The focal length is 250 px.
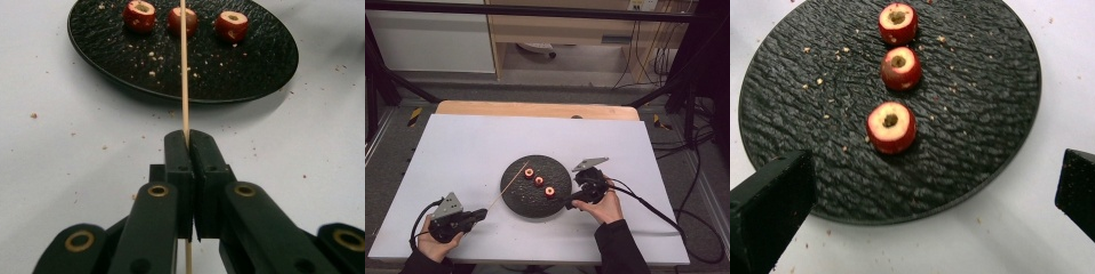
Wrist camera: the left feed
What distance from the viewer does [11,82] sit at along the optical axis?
178 millimetres

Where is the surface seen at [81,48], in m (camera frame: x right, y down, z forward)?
(-0.076, -0.067, 0.181)

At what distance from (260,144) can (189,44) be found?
0.118 metres

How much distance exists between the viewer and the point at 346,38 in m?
0.316

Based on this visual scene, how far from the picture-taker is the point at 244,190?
0.228 feet

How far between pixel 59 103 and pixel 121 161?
6.8 centimetres

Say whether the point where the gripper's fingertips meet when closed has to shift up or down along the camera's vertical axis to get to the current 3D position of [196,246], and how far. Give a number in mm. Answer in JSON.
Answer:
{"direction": "down", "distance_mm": 49}

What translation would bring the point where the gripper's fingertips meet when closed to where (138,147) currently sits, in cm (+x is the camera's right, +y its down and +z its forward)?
(-2.9, 0.0, 4.9)

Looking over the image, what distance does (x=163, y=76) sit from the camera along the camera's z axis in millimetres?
192

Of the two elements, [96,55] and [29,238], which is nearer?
[29,238]

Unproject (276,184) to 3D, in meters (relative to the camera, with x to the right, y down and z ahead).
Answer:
(0.060, 0.031, 0.166)

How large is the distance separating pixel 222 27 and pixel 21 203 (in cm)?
21.7

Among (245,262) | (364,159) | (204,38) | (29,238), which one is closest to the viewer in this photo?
(245,262)

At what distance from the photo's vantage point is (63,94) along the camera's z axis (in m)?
0.180

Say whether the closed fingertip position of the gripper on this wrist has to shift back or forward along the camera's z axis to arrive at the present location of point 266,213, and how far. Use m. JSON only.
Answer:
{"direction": "back", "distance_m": 0.054}

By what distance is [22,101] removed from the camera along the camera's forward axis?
0.169 m

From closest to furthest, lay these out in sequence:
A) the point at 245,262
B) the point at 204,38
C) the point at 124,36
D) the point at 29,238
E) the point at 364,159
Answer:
the point at 245,262 → the point at 29,238 → the point at 364,159 → the point at 124,36 → the point at 204,38

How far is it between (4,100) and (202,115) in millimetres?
145

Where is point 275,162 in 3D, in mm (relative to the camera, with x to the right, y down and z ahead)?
(64, 18, 177)

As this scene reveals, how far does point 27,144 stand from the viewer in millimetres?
149

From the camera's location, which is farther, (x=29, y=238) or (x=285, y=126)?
(x=285, y=126)

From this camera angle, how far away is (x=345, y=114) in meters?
0.223

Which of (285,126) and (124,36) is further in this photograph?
(124,36)

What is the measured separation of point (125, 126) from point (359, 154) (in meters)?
0.175

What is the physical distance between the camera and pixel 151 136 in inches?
6.72

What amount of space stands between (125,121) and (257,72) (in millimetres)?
119

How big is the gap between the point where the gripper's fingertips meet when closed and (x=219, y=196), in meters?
0.045
